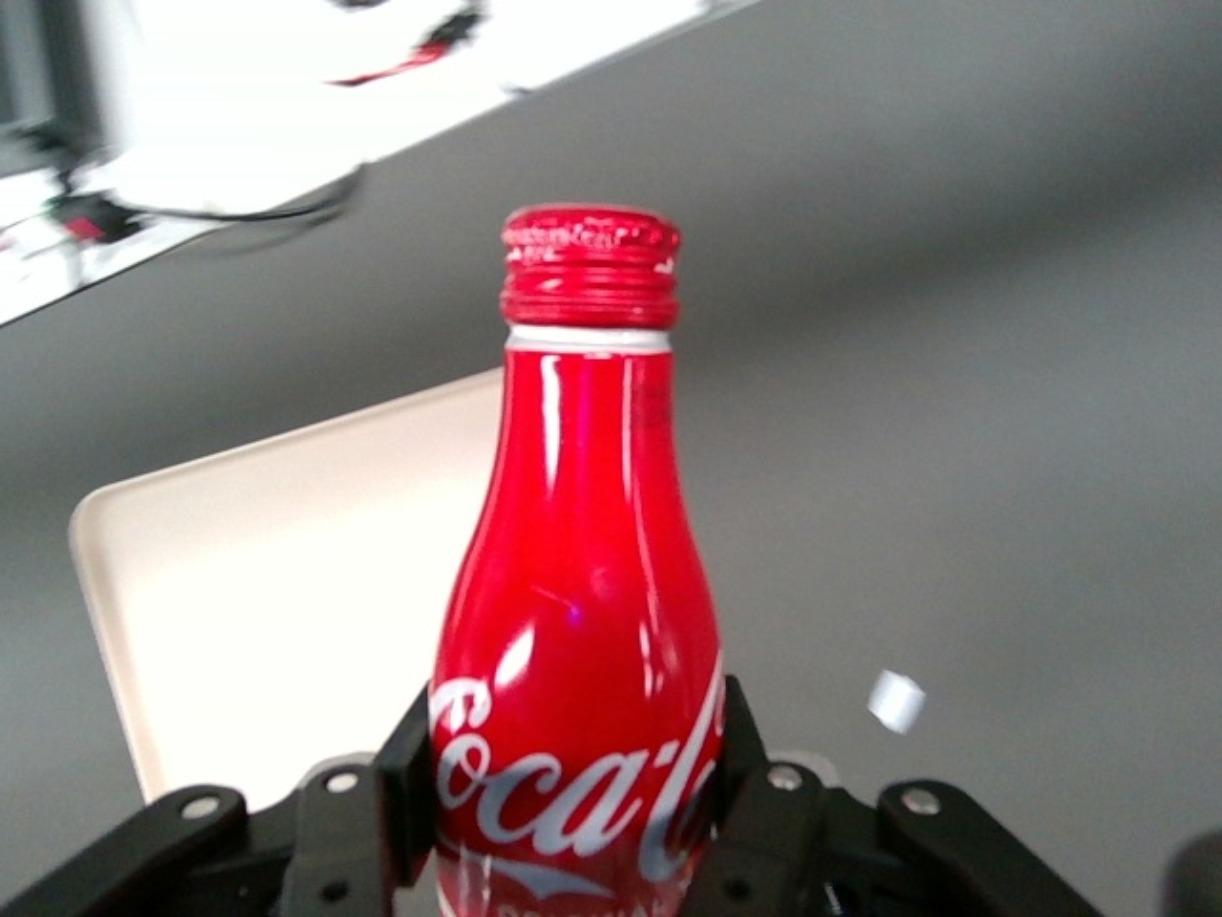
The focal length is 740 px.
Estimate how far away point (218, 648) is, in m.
0.50
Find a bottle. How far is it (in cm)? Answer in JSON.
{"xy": [575, 688], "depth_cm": 11.0}
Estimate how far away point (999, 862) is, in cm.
8.6
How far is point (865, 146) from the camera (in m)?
0.43
